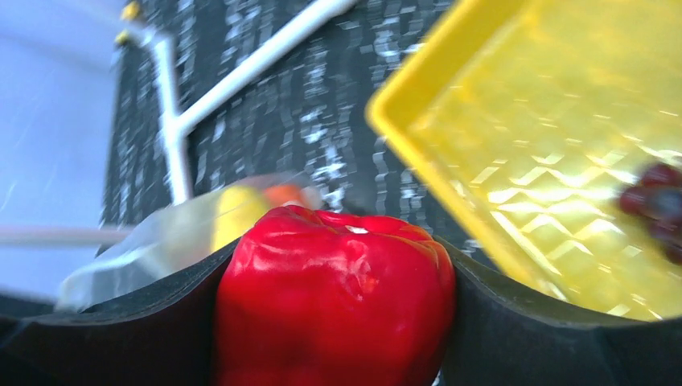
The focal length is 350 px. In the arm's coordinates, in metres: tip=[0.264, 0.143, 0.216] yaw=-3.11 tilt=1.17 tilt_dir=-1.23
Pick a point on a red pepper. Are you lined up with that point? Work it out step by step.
Red pepper: at (334, 298)
Going straight down, the gripper lands at: (461, 251)
Error right in the picture ≈ 0.038 m, ignoring height (the point only appears left of the landing spot because of the viewpoint)
Error up in the picture ≈ -0.020 m
Picture right, in the arm's axes = (cos(yaw), sin(yaw)) = (cos(-3.11), sin(-3.11)) = (-1.000, -0.032)
Picture up, in the arm's axes = (-sin(yaw), cos(yaw)) = (0.032, -1.000)
Move = error right × picture right + error up × picture up = 0.038 × (-1.000, -0.032) + (-0.020) × (0.032, -1.000) = (-0.039, 0.019) m
Goal = tip + move = (0.264, 0.143) + (-0.039, 0.019) = (0.225, 0.162) m
Distance to move = √((-0.039)² + 0.019²) = 0.043 m
Lined up (within 0.02 m)? 0.043 ≥ 0.02, so no
